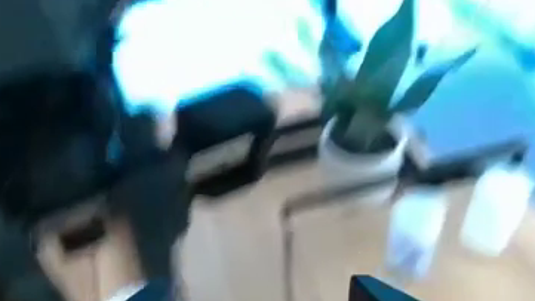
The image puts the white bottle at (506, 183) at a depth of 0.324 metres.
The object referred to as the white bottle at (506, 183) is roughly 0.068 metres long.
